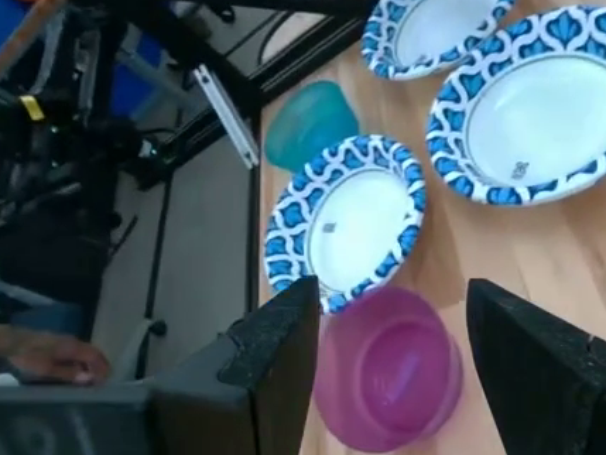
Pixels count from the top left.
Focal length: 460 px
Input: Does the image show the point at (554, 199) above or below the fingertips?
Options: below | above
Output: above
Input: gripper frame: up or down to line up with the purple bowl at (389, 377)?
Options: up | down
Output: down
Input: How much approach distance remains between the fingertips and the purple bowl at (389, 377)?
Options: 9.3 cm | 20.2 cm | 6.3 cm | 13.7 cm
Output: 20.2 cm
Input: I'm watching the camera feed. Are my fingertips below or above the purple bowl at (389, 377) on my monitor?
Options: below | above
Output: above
